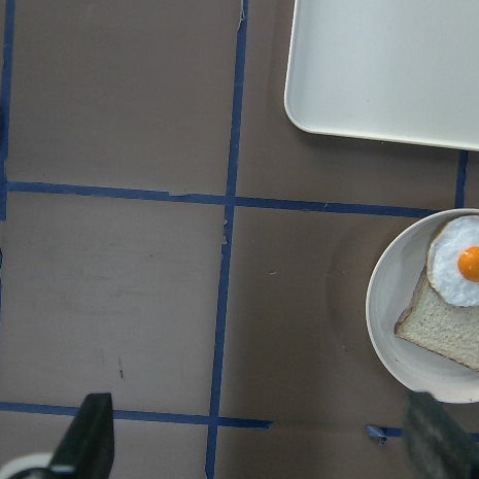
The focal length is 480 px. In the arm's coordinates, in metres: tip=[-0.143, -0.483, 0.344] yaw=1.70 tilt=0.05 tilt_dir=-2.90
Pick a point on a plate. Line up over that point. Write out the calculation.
Plate: at (421, 370)
Spot straight below the gripper: (231, 270)
Error right in the picture ≈ 0.200 m
Error up in the picture ≈ -0.106 m
Picture right, in the arm's axes = (cos(yaw), sin(yaw)) = (cos(1.70), sin(1.70)) = (-0.129, 0.992)
Picture up, in the arm's axes = (-sin(yaw), cos(yaw)) = (-0.992, -0.129)
Move = error right · picture right + error up · picture up = 0.200 · (-0.129, 0.992) + (-0.106) · (-0.992, -0.129) = (0.079, 0.212) m
New position = tip + move = (-0.143, -0.483) + (0.079, 0.212) = (-0.064, -0.271) m
Length of the move = √(0.079² + 0.212²) = 0.226 m
Lined up before moving (within 0.02 m)? 0.226 ≥ 0.02, so no
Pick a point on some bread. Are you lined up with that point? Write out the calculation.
Bread: at (469, 335)
Spot straight below the gripper: (231, 270)
Error right in the picture ≈ 0.244 m
Error up in the picture ≈ -0.066 m
Picture right, in the arm's axes = (cos(yaw), sin(yaw)) = (cos(1.70), sin(1.70)) = (-0.129, 0.992)
Picture up, in the arm's axes = (-sin(yaw), cos(yaw)) = (-0.992, -0.129)
Move = error right · picture right + error up · picture up = 0.244 · (-0.129, 0.992) + (-0.066) · (-0.992, -0.129) = (0.034, 0.251) m
New position = tip + move = (-0.143, -0.483) + (0.034, 0.251) = (-0.109, -0.232) m
Length of the move = √(0.034² + 0.251²) = 0.253 m
Lined up (within 0.02 m)? 0.253 ≥ 0.02, so no
